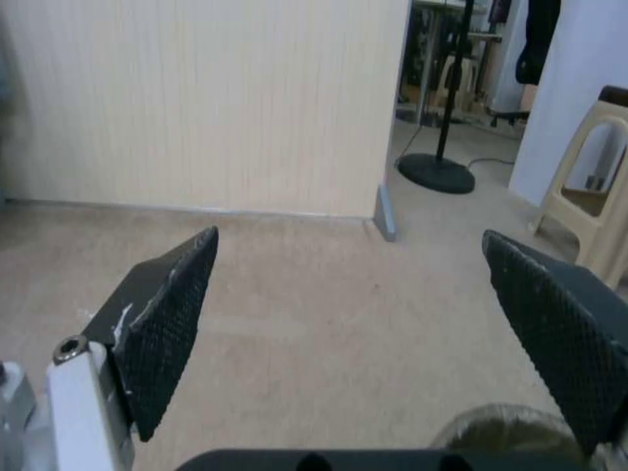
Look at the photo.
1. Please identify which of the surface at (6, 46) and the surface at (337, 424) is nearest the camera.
Comparing how far the surface at (6, 46) and the surface at (337, 424) are from the camera, the nearer is the surface at (337, 424).
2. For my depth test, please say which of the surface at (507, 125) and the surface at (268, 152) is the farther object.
Of the surface at (507, 125) and the surface at (268, 152), the camera is farther from the surface at (507, 125).
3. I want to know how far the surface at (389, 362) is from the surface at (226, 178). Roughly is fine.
Taking depth into account, the surface at (389, 362) and the surface at (226, 178) are 71 cm apart.
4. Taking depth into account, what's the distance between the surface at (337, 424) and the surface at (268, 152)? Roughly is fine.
The distance from the surface at (337, 424) to the surface at (268, 152) is 72 cm.
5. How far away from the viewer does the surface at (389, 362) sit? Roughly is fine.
The range from the camera to the surface at (389, 362) is 71 cm.
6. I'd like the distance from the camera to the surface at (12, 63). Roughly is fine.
Relative to the camera, the surface at (12, 63) sits at a depth of 89 cm.
